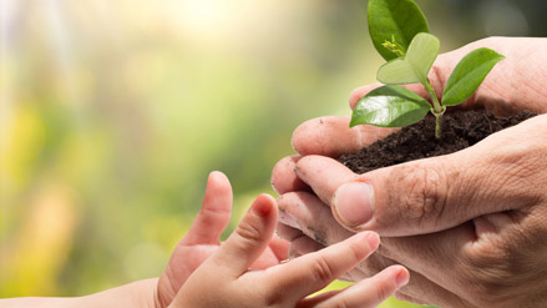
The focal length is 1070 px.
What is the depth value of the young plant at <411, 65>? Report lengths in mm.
431
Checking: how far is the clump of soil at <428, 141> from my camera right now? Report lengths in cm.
45.1
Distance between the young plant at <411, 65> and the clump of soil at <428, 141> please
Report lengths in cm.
3.7
